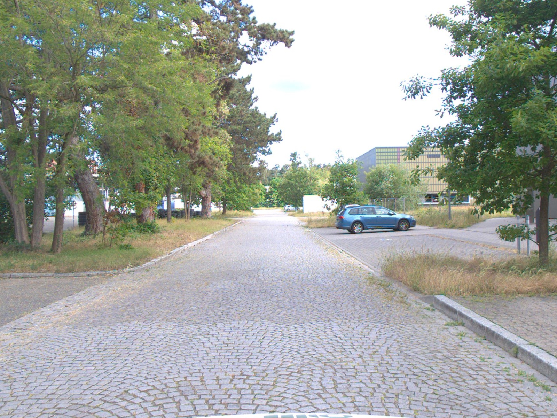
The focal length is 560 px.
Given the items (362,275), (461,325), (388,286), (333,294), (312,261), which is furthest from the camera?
(312,261)

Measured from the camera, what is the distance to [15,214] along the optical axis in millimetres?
15935

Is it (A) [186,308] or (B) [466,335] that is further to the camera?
(A) [186,308]

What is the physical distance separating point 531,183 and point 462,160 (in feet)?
5.17

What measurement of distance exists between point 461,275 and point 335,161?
1360 inches

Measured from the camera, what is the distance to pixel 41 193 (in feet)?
53.2

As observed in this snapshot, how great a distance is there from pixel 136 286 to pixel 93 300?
156 centimetres

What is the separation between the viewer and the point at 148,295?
10027mm

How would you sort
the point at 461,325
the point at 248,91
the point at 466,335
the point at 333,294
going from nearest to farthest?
the point at 466,335
the point at 461,325
the point at 333,294
the point at 248,91

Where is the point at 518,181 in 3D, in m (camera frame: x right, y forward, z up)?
(4.56, 10.69, 0.50)

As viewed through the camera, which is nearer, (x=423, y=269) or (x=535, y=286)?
(x=535, y=286)

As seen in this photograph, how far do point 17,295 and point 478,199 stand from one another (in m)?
9.47

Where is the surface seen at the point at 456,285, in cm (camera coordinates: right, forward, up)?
(287, 908, -118)

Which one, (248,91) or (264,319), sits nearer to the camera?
(264,319)

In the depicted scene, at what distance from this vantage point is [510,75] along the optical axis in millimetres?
9702

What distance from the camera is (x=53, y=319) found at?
8.33 metres

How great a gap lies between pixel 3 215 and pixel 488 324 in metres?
15.2

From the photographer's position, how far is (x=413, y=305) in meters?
8.74

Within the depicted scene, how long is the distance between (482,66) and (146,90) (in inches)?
331

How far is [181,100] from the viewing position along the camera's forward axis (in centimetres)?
1538

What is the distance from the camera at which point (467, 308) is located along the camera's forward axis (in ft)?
25.1

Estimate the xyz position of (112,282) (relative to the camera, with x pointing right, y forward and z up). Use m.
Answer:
(-3.67, 12.47, -1.55)

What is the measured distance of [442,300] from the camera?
8.60 metres
